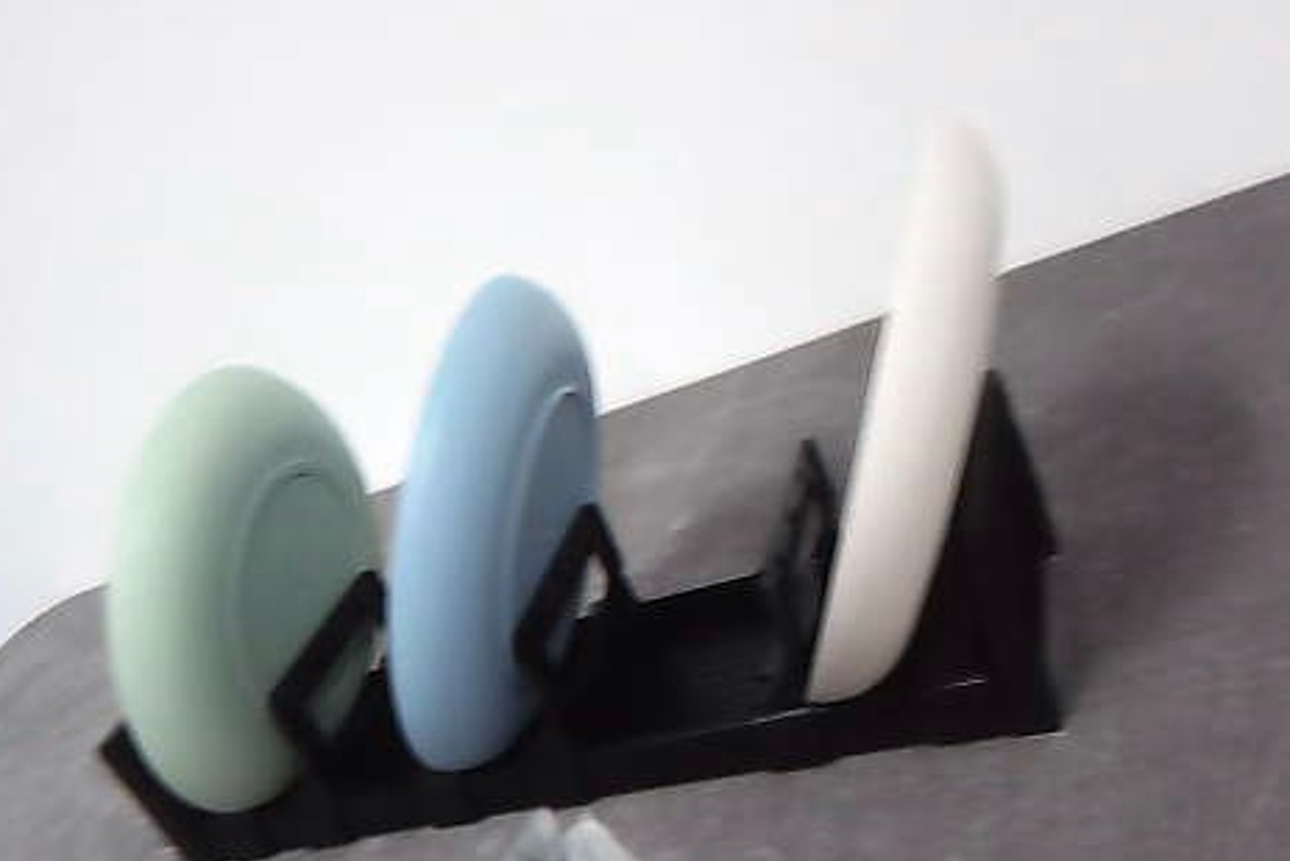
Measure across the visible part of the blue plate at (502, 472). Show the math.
Real size ~ 17.8 cm
Edges: (422, 761), (553, 300)
Size in pixels = sqrt((553 - 422)**2 + (761 - 300)**2) = 479 px
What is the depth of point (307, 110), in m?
0.792
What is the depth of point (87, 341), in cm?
94.2
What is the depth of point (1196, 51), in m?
0.647
